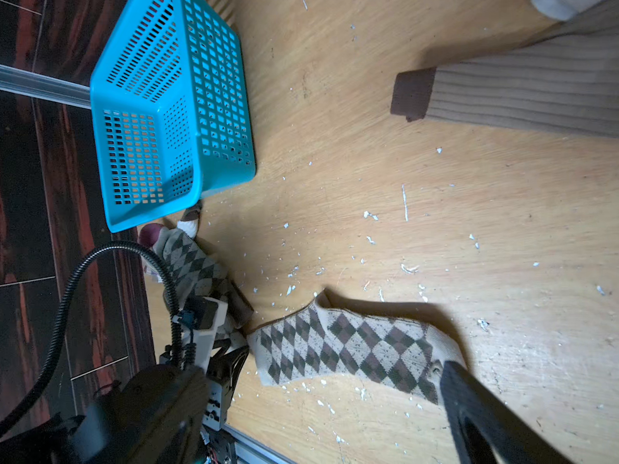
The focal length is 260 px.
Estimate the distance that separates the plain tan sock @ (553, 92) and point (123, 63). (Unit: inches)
I'd say 21.5 in.
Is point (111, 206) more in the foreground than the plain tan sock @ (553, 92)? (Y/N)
N
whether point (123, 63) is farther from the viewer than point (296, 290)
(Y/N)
Y
